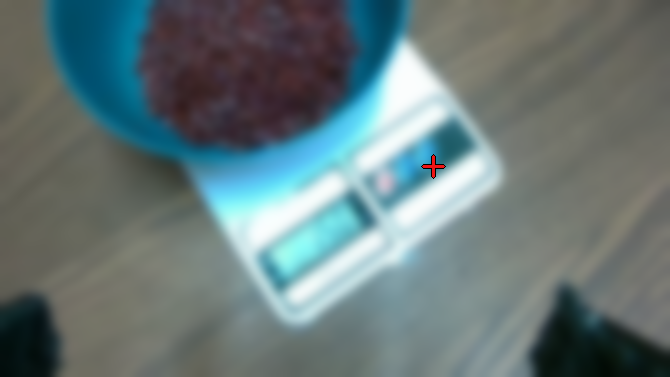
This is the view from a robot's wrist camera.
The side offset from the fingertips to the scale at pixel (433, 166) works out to 7.3 centimetres right.
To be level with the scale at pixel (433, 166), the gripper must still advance 18.9 centimetres.
